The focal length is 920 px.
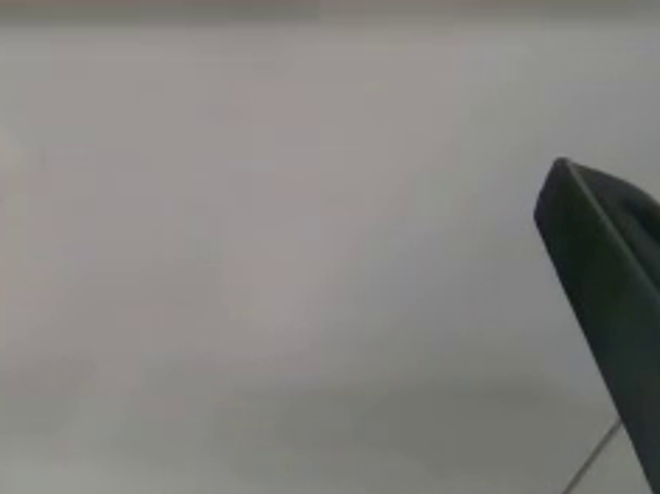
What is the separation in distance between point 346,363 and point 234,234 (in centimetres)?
13.8

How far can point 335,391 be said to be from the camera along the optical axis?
538mm

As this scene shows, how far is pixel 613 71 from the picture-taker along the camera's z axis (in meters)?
0.356

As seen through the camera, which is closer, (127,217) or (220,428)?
(127,217)

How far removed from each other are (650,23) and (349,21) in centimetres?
10.4

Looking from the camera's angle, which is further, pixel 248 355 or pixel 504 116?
pixel 248 355

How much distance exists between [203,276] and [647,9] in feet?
0.690

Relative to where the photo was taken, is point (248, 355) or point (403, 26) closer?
point (403, 26)

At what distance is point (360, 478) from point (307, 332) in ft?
0.669

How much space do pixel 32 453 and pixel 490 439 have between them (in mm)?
293

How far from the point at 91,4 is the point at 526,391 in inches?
14.53

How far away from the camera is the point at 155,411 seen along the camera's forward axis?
1.752ft

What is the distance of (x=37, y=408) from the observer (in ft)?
1.688

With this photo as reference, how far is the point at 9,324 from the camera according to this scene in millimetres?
438

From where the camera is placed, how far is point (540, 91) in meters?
0.359

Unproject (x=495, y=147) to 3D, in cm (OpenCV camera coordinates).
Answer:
(6.3, -3.9, 38.1)

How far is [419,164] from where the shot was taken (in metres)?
0.382

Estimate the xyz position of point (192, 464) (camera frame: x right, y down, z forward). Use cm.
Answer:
(-9.2, 14.4, 60.0)

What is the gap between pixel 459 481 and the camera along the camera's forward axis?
66.6 centimetres

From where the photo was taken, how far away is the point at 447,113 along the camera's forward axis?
36.1cm

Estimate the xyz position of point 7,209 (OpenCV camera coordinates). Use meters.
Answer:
(-0.135, -0.016, 0.367)
